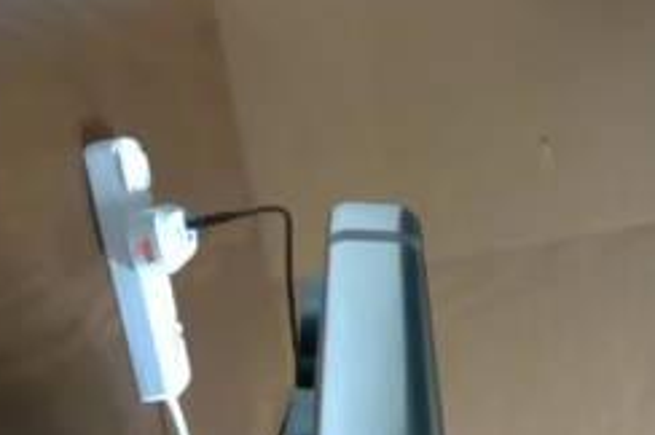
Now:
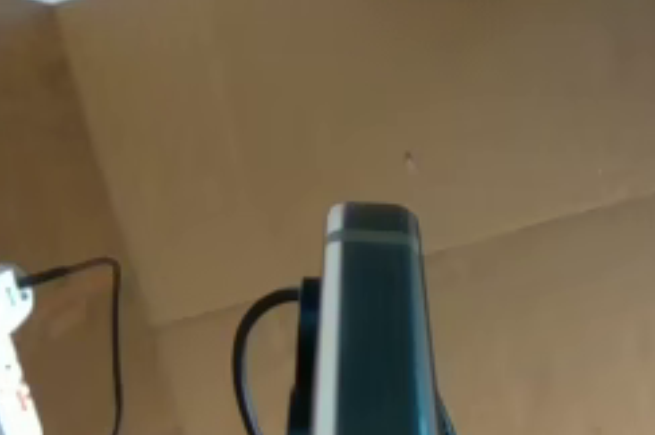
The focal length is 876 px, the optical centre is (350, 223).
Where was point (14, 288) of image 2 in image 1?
[183, 228]
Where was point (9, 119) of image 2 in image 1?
[169, 69]
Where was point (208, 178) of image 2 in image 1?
[342, 145]
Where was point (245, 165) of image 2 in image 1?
[380, 135]
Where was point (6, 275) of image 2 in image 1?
[177, 214]
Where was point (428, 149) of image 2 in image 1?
[565, 135]
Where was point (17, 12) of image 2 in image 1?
out of view
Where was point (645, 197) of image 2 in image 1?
out of view
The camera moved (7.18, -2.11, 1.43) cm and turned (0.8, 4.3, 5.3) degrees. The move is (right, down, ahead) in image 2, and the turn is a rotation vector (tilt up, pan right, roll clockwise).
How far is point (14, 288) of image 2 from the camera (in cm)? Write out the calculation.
Same point in image 1: (183, 228)
Lens distortion: small
With the camera's turn undone = (183, 228) rotated by (-0.8, -4.3, -5.3) degrees = (116, 259)
Disparity in x = 116 − 14 = 102 px
Pixels from centre = 116 − 350 = -234 px
Depth = (focal length × move right − pixels from centre × move ahead) ÷ disparity = (876 × 7.18 − (-234) × 1.43) ÷ 102 = (6289.68 − (-334.62)) ÷ 102 = 6624.3 ÷ 102 = 64.9 cm
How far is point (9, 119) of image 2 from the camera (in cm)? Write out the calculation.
Same point in image 1: (169, 69)
Lens distortion: small
With the camera's turn undone = (169, 69) rotated by (-0.8, -4.3, -5.3) degrees = (87, 99)
Disparity in x = 87 − 9 = 78 px
Pixels from centre = 87 − 350 = -263 px
Depth = (focal length × move right − pixels from centre × move ahead) ÷ disparity = (876 × 7.18 − (-263) × 1.43) ÷ 78 = (6289.68 − (-376.09)) ÷ 78 = 6665.77 ÷ 78 = 85.5 cm
